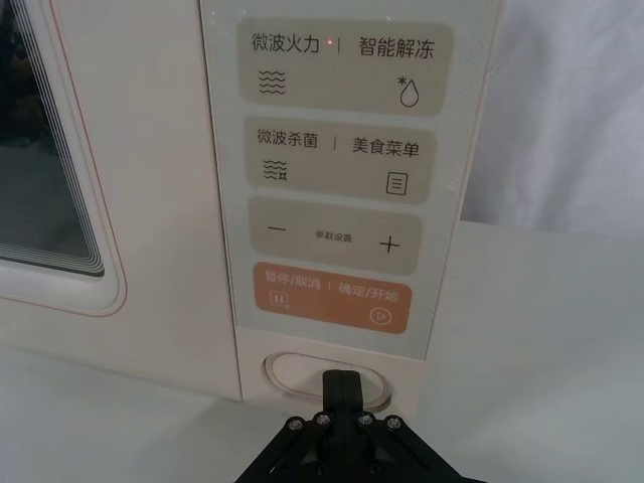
Q1. how long the orange key in real life
(Unit: mm) Number only.
A1. 59

Q2. Please tell me whether the orange key or the oval button is farther from the camera.
A2. oval button

Q3. If you measured straight from the orange key @ (332, 296) to the oval button @ (296, 374) with a ruler, what would you get (mm)? Number only.
A3. 49

